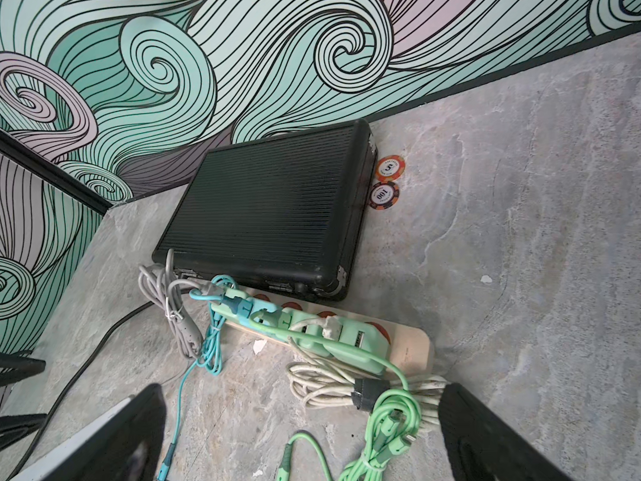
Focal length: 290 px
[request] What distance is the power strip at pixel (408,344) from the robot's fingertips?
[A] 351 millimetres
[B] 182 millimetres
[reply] [B]
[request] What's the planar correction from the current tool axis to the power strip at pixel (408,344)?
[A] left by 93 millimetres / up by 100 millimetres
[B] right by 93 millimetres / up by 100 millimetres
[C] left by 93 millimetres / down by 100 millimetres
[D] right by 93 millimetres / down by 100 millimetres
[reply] [D]
